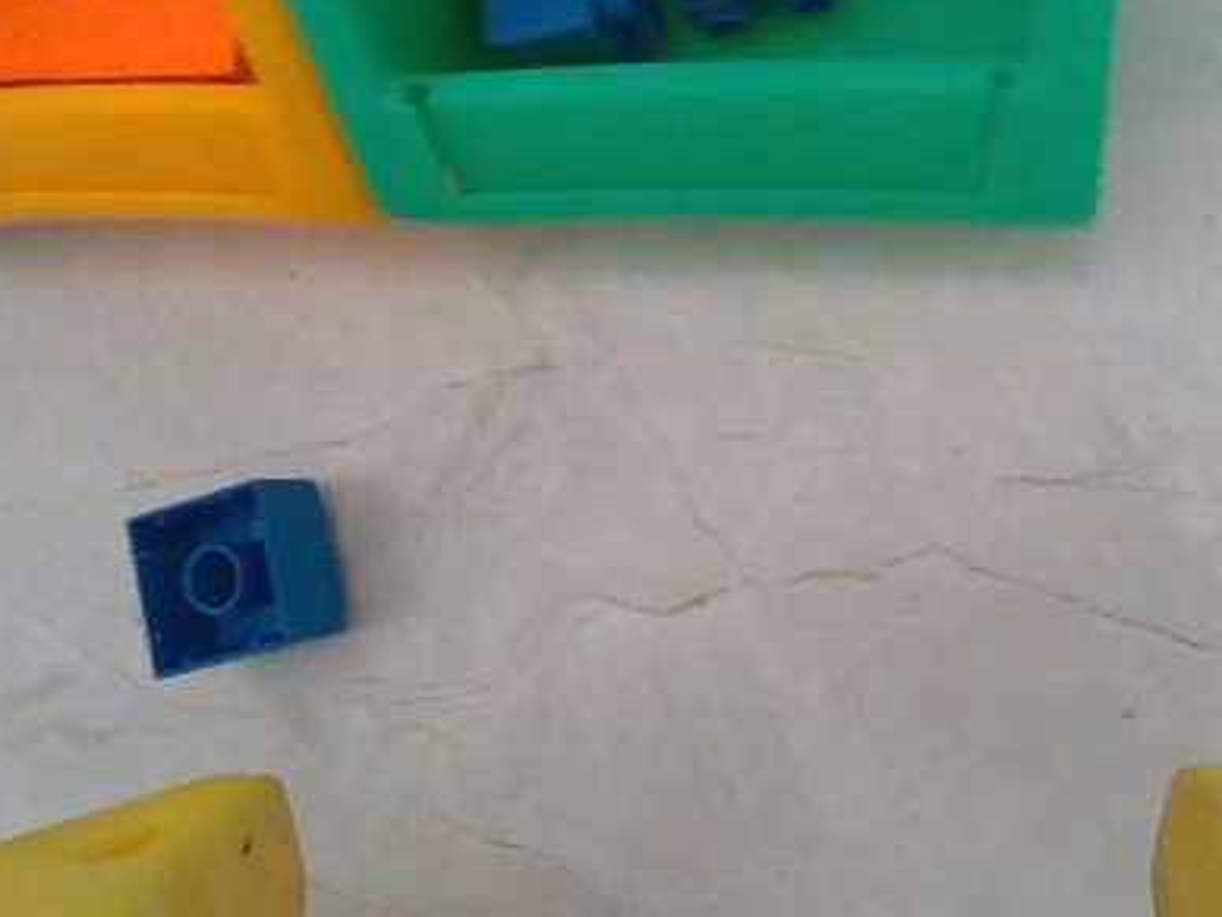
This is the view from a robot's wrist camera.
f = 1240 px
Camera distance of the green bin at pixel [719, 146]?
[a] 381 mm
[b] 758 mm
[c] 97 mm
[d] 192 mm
d
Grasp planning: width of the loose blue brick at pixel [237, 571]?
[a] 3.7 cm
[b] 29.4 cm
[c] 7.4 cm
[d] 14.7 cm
a
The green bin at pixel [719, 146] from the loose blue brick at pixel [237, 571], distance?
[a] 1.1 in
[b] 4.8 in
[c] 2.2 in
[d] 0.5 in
b
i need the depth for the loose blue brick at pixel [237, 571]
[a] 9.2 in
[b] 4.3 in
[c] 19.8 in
a
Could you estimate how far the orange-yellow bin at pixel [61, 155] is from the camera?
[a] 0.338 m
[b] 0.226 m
b
